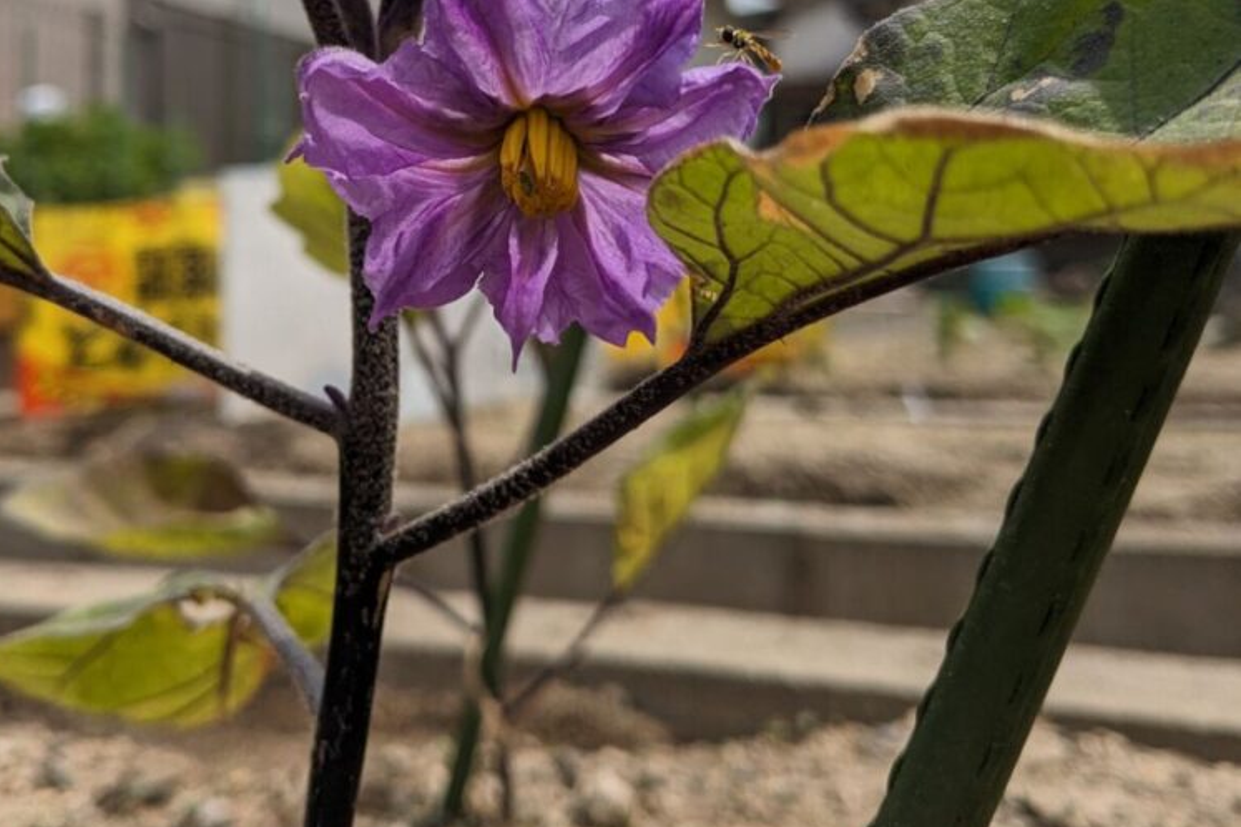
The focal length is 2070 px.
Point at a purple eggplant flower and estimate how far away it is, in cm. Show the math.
Pixel: (522, 137)
Edge pixels: (351, 205), (745, 62)
Size in the image = sqrt((745 - 351)**2 + (205 - 62)**2) = 419 px
Real size ~ 4.6 cm
Distance from the camera = focal length * real size / size in the image = 2070 * 4.6 / 419 = 22.7 cm
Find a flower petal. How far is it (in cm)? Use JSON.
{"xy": [554, 25], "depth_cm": 22.2}
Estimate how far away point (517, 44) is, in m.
0.222
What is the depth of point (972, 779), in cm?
22.2
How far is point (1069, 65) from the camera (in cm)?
21.7
